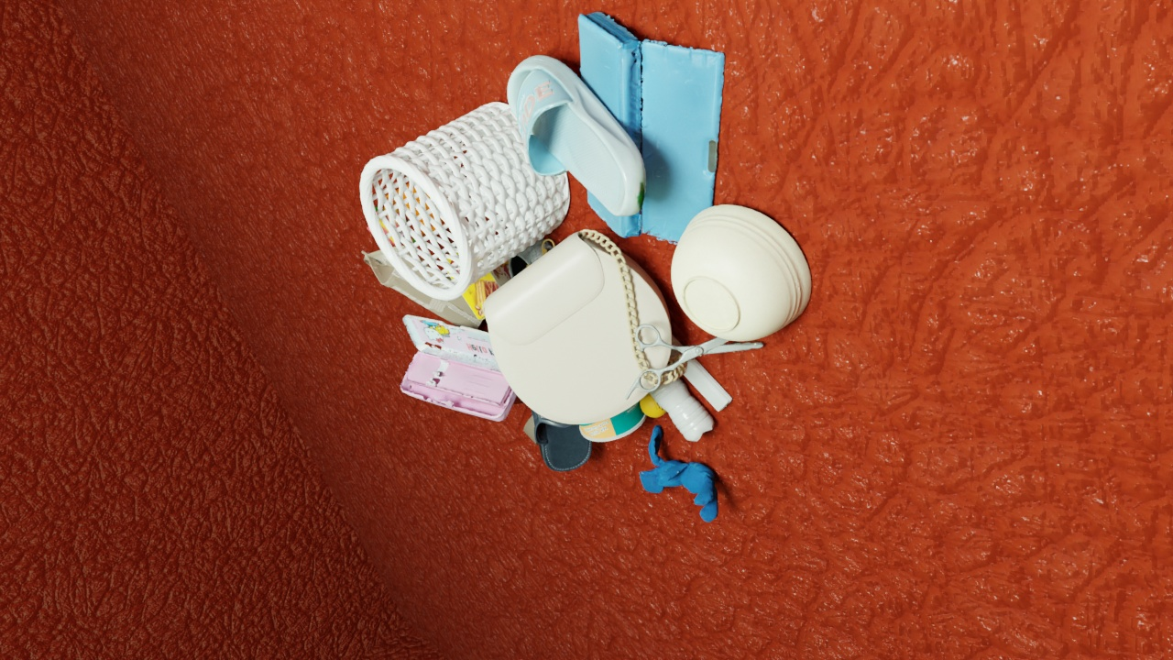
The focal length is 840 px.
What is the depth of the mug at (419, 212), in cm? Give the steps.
Edges: (392, 186), (455, 241)
True size: about 12.4 cm
Apparent size = sqrt((455 - 392)^2 + (241 - 186)^2) = 84 px
Distance from the camera = focal length * true size / apparent size = 840 * 12.4 / 84 = 124.0 cm
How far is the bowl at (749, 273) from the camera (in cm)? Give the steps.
Edges: (670, 273), (810, 273)
True size: about 14.4 cm
Apparent size = 810 - 670 = 140 px
Distance from the camera = focal length * true size / apparent size = 840 * 14.4 / 140 = 86.4 cm
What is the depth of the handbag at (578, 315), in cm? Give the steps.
Edges: (511, 387), (653, 282)
True size: about 21.3 cm
Apparent size = sqrt((653 - 511)^2 + (387 - 282)^2) = 177 px
Distance from the camera = focal length * true size / apparent size = 840 * 21.3 / 177 = 101.1 cm
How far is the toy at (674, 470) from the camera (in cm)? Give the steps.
Edges: (648, 451), (718, 509)
True size: about 12.7 cm
Apparent size = sqrt((718 - 648)^2 + (509 - 451)^2) = 91 px
Distance from the camera = focal length * true size / apparent size = 840 * 12.7 / 91 = 117.2 cm
